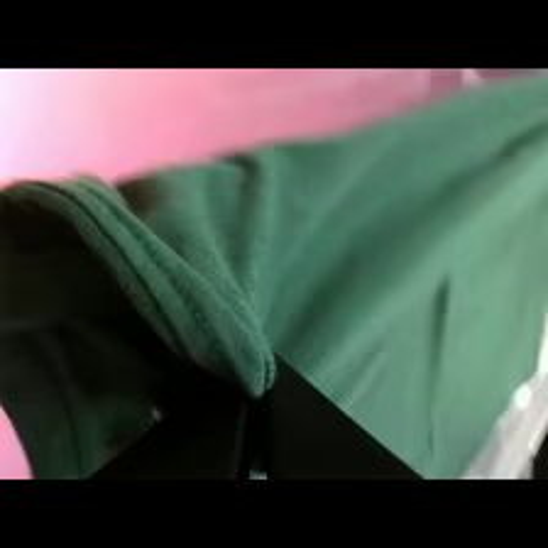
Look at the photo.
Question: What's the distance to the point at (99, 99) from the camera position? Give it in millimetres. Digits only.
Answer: 197

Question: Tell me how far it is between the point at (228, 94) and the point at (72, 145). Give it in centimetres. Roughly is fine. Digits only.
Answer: 8

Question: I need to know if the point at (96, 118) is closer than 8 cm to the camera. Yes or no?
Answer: No.

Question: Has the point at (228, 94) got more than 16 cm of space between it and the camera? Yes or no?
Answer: Yes.

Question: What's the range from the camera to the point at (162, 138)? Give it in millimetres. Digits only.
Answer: 221

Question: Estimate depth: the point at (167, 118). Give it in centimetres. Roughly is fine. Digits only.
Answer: 22

